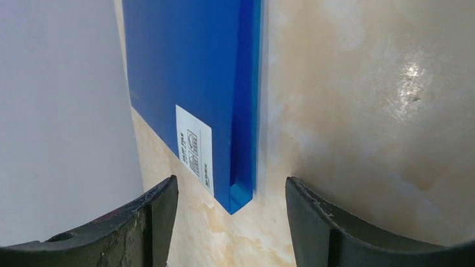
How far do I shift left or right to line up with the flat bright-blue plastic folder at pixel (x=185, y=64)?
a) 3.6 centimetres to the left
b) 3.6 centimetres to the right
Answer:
a
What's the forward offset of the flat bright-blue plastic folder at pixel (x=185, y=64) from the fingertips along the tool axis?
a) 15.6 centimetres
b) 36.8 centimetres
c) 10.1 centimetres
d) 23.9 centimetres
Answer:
c
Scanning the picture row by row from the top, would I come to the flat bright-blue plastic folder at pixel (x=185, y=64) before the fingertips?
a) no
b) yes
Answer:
b
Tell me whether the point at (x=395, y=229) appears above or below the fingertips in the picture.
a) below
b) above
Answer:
a
